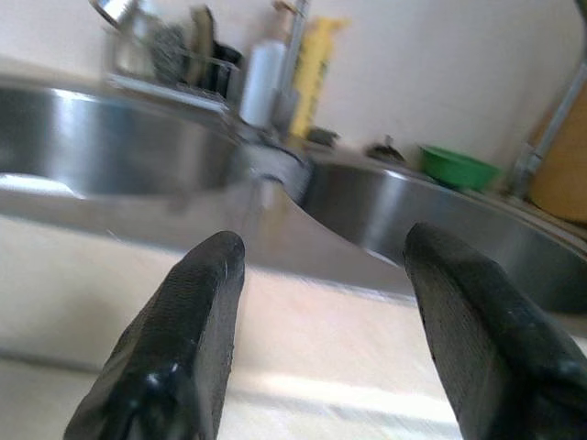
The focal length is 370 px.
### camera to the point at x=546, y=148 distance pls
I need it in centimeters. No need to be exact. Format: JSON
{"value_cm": 65}

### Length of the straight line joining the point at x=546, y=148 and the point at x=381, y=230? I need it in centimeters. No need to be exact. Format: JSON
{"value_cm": 33}

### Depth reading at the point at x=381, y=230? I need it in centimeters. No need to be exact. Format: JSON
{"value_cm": 61}

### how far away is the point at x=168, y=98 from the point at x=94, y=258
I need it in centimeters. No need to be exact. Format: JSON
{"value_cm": 48}

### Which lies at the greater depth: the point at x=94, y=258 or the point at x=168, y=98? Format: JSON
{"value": "point at x=168, y=98"}

